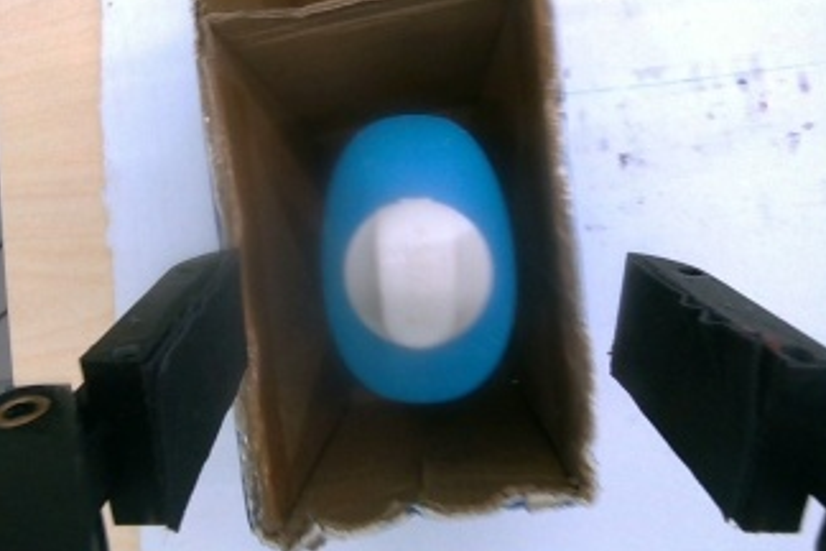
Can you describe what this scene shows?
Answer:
An open cardboard box with rough-cut edges sits on a white, ink-spotted surface, with light wood visible at the left. Inside it is a rounded blue object with a round white piece on top. Black gripper jaws reach in from the left and right sides.
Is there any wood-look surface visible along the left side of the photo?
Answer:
Yes, there is.
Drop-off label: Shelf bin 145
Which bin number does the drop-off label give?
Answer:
Bin 145
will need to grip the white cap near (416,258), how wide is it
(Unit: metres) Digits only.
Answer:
0.031
